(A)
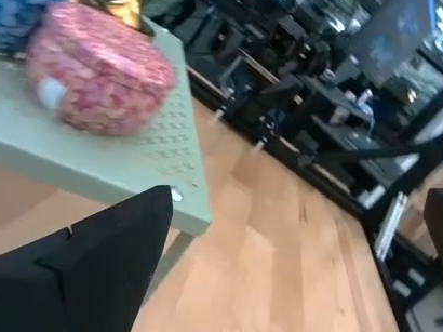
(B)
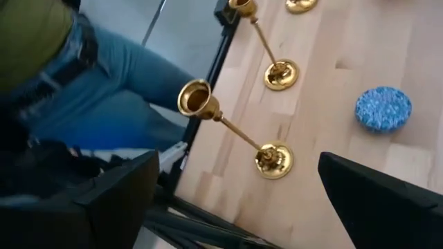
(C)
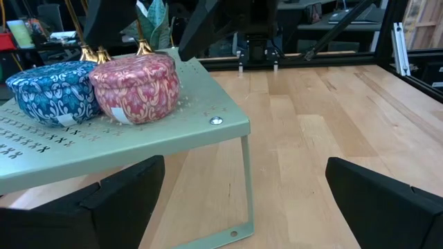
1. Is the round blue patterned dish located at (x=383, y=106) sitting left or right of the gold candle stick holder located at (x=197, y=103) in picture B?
right
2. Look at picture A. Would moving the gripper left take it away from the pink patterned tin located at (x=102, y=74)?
no
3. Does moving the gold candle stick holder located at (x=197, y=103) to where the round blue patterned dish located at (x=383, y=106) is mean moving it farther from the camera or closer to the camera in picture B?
farther
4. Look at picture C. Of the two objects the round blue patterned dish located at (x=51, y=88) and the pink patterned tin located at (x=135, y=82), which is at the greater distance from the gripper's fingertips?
the round blue patterned dish
